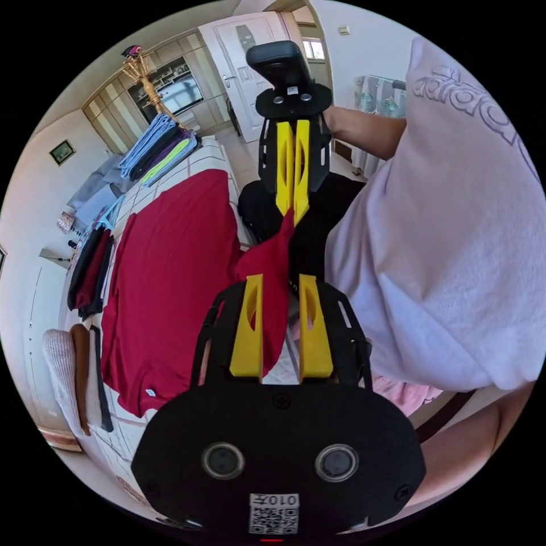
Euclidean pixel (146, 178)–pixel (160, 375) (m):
0.999
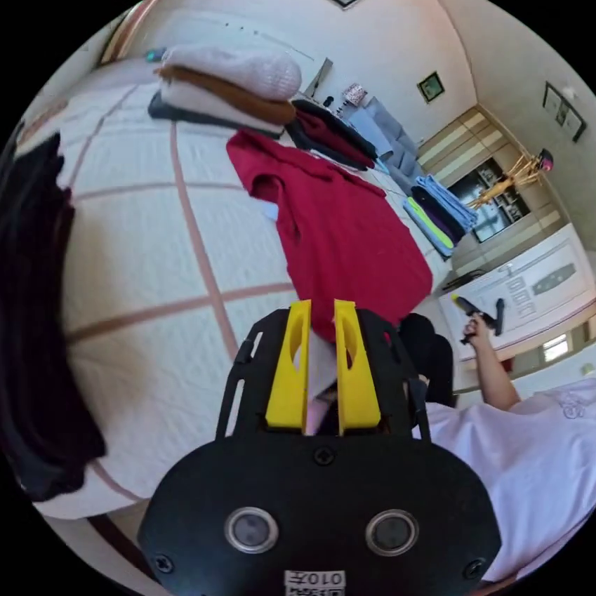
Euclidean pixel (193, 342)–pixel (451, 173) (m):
4.681
